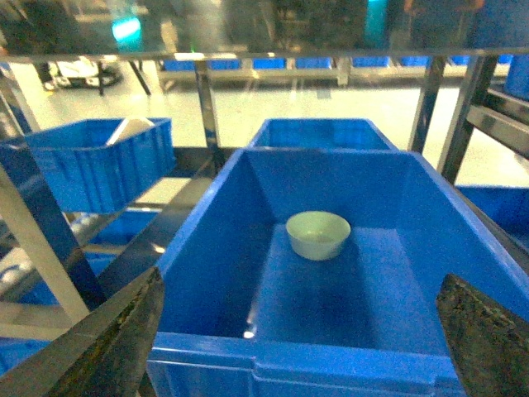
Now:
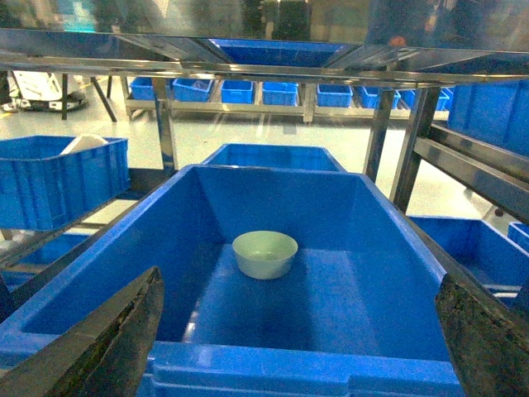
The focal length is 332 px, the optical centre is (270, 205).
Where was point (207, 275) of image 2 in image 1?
[262, 256]
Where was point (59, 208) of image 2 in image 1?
[118, 192]
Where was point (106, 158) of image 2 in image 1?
[153, 140]
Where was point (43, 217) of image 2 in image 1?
[105, 201]
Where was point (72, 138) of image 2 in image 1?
[119, 120]
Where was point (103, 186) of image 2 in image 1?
[153, 167]
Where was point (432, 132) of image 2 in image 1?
[488, 99]
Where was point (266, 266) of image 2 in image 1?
[320, 248]
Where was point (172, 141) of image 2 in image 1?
[214, 117]
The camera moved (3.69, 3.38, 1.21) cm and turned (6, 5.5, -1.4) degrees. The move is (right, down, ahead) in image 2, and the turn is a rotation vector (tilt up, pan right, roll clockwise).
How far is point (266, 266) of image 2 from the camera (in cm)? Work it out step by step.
In image 1: (320, 248)
Lens distortion: small
With the camera's turn undone = (320, 248) rotated by (-6, -5.5, 1.4) degrees = (287, 284)
Parallax in x = 287 - 266 = 21 px
Pixels from centre = 287 - 270 = 17 px
Depth = (focal length * move right - pixels from centre * move ahead) / parallax = (332 * 3.69 - 17 * 1.21) / 21 = (1225.08 - 20.57) / 21 = 1204.51 / 21 = 57.4 cm
